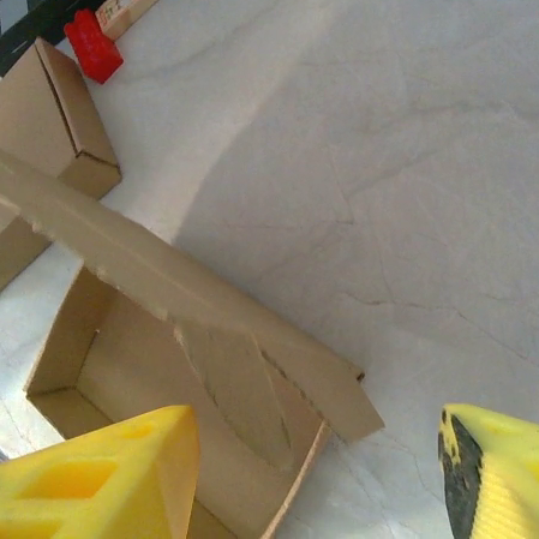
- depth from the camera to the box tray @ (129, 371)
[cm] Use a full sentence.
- The box tray @ (129, 371) is at a depth of 36 centimeters.
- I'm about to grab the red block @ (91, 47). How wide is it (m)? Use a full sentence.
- Edge to edge, the red block @ (91, 47) spans 0.03 meters.
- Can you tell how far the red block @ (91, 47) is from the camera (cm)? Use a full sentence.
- The distance from the camera to the red block @ (91, 47) is 42 centimeters.
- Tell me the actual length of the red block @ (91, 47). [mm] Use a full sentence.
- The longest measurement of the red block @ (91, 47) is around 64 millimeters.
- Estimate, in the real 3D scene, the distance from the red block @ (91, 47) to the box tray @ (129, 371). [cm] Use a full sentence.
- Going straight from the red block @ (91, 47) to the box tray @ (129, 371) covers 29 centimeters.
